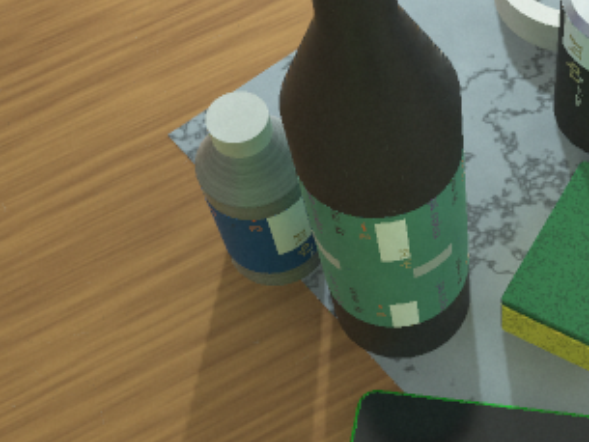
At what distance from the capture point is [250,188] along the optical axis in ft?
1.954

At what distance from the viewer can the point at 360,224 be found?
0.518 meters

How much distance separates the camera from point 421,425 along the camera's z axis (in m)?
0.609

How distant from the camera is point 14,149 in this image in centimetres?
74.7

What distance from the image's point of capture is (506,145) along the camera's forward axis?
2.289ft

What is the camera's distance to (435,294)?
1.920ft

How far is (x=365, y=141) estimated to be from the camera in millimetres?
472

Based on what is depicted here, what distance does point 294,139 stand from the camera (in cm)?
49.2

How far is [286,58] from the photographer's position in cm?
75.3
